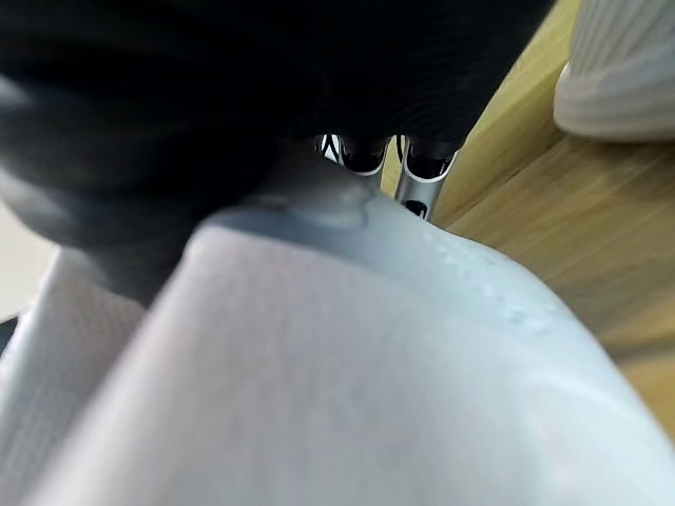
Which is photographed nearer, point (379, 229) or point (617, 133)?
point (379, 229)

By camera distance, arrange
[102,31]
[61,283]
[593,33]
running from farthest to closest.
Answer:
1. [593,33]
2. [61,283]
3. [102,31]

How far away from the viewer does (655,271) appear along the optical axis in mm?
99

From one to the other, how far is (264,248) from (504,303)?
0.164ft

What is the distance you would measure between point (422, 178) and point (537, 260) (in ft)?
0.205

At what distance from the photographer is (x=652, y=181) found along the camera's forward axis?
4.09 inches

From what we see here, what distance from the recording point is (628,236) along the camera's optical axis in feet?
0.348

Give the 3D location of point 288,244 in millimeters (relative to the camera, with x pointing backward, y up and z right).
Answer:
(-59, 4, -7)

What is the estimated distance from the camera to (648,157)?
0.107m

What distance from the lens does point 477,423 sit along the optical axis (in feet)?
0.150

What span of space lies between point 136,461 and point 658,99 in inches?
6.38

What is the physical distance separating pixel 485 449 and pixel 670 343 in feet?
0.304

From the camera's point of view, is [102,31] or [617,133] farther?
[617,133]

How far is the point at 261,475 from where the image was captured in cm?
3.9

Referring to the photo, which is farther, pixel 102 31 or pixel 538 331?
pixel 538 331

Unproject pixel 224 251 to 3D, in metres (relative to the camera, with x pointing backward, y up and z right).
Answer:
(-0.056, 0.003, -0.018)

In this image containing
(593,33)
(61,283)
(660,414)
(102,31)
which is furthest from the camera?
(593,33)

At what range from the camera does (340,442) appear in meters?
0.042

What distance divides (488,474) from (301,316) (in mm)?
34

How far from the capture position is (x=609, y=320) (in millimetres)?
105

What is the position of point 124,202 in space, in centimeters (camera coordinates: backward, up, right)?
(-4.8, 0.9, -3.0)

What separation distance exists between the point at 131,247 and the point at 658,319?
14.1 centimetres

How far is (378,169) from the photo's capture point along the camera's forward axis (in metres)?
0.111
